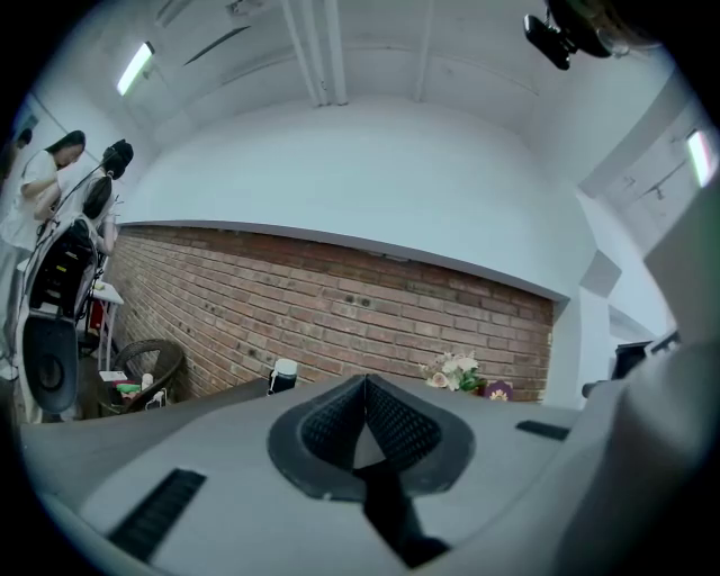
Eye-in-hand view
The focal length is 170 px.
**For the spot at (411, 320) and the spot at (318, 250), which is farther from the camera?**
spot at (318, 250)

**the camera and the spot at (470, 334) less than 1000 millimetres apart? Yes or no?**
Yes

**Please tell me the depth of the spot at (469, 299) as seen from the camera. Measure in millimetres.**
714

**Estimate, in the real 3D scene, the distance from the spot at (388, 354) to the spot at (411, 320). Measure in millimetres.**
176

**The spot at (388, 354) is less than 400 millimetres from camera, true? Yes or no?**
No

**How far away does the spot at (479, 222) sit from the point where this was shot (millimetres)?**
664

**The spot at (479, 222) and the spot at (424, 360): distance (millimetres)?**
673

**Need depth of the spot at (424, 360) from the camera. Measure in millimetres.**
656

